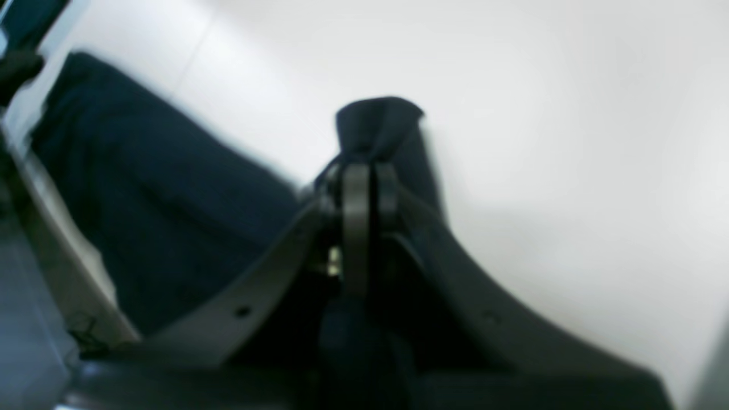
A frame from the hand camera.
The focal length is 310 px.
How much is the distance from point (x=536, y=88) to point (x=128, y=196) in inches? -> 14.0 inches.
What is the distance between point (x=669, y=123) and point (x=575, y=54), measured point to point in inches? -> 2.5 inches.
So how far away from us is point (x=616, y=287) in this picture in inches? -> 6.2 inches.
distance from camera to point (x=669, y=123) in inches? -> 6.4 inches.
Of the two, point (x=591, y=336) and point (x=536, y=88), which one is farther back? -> Point (x=536, y=88).
